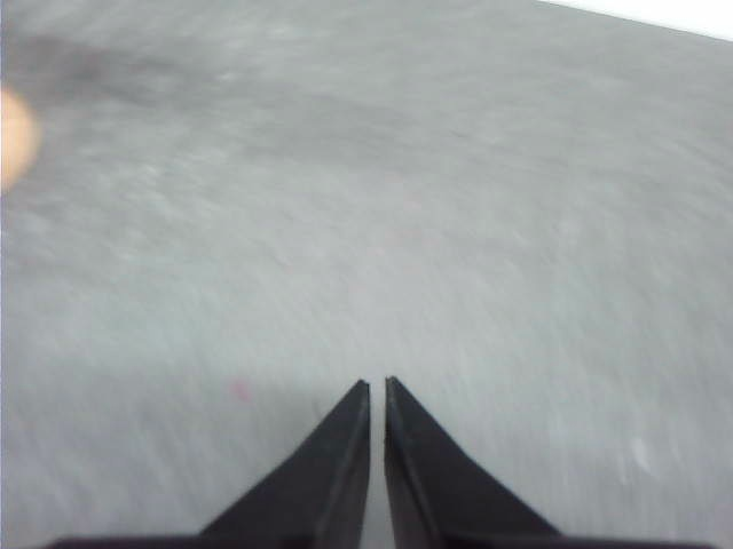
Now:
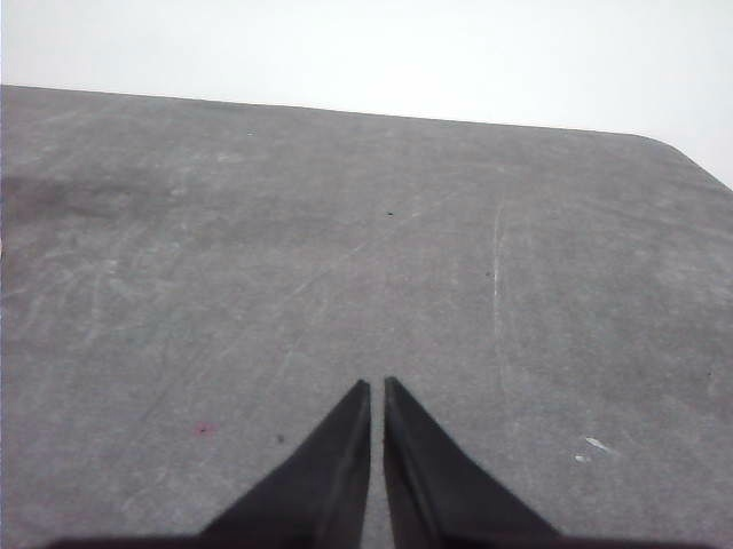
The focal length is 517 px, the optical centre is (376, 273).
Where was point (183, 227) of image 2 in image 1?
[230, 128]
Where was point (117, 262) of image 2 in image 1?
[158, 170]
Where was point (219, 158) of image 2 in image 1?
[273, 32]
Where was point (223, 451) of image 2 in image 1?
[262, 423]
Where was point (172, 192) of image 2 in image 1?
[219, 78]
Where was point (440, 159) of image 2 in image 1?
[526, 60]
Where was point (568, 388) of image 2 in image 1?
[627, 393]
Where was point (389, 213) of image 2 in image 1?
[461, 134]
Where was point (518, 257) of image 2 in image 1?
[597, 214]
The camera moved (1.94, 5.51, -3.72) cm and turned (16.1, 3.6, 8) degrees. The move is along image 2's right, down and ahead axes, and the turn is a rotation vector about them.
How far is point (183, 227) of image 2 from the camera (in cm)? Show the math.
In image 1: (230, 128)
Lens distortion: small
Without the rotation = (230, 128) rotated by (-16.1, -3.6, -8) degrees = (191, 299)
Shift in y = 299 - 227 = 72 px
Pixels from centre = 299 - 273 = 26 px
Depth = (focal length × move down - pixels from centre × move ahead) / shift = (517 × 5.51 - 26 × (-3.72)) / 72 = (2848.67 - (-96.72)) / 72 = 2945.39 / 72 = 40.9 cm
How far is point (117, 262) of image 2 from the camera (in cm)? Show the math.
In image 1: (158, 170)
Lens distortion: small
Without the rotation = (158, 170) rotated by (-16.1, -3.6, -8) degrees = (118, 350)
Shift in y = 350 - 262 = 88 px
Pixels from centre = 350 - 273 = 77 px
Depth = (focal length × move down - pixels from centre × move ahead) / shift = (517 × 5.51 - 77 × (-3.72)) / 88 = (2848.67 - (-286.44)) / 88 = 3135.11 / 88 = 35.6 cm
